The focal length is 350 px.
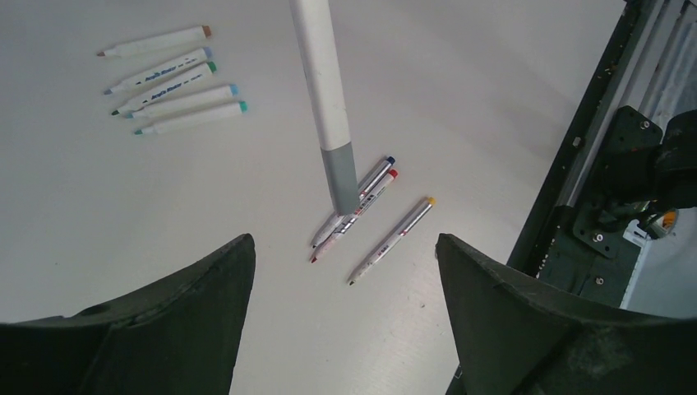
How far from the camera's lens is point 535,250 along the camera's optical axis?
0.43 meters

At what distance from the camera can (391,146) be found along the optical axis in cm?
40.5

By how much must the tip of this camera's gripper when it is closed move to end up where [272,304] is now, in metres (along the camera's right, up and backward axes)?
(-0.078, -0.090, -0.212)

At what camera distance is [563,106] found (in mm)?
460

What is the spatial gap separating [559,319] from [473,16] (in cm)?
47.5

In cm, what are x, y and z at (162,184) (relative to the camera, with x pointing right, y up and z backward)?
(-18.9, 1.4, -35.3)

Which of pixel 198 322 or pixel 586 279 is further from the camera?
pixel 586 279

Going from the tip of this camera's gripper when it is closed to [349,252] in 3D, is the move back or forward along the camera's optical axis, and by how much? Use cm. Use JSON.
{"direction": "forward", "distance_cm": 23.3}

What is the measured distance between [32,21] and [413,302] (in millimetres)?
481

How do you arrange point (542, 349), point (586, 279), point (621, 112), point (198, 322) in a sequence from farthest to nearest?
point (621, 112)
point (586, 279)
point (198, 322)
point (542, 349)

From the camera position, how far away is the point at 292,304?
365 mm

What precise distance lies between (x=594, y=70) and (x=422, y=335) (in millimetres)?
423

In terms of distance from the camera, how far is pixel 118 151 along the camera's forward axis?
0.35 metres

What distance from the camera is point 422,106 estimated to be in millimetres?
418

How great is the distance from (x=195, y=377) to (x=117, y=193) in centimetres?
32.1

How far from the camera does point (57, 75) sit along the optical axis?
34.5cm

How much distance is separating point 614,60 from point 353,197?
0.53 metres

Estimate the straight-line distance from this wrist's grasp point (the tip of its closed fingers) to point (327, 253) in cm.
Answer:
23.3

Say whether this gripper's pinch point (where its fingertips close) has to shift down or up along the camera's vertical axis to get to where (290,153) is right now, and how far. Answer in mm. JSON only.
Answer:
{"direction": "up", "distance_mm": 67}

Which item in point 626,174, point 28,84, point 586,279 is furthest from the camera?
point 586,279

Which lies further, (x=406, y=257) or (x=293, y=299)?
(x=406, y=257)

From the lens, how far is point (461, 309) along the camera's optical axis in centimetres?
11.7

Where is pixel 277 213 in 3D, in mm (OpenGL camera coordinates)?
(-77, -15, -372)

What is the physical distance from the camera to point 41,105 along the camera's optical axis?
339 millimetres

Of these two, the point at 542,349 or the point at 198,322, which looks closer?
the point at 542,349

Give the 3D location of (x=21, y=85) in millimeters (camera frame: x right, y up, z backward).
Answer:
(-316, 109, -338)

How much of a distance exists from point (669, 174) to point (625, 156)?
60mm
